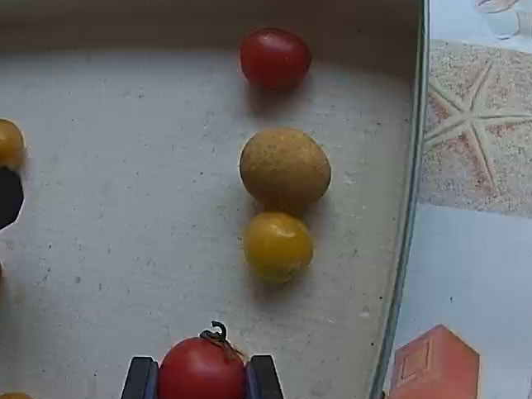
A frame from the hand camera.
width of the red tomato @ (273, 56), in millimetres? No need to be exact. Digits only.
24
The red tomato @ (273, 56) is how far from the camera, in millimetres? No need to be exact. Digits only.
160
Distance from the red tomato @ (273, 56) to the white tray @ (121, 83), in millimetres? No need to be exact. Digits only.
66
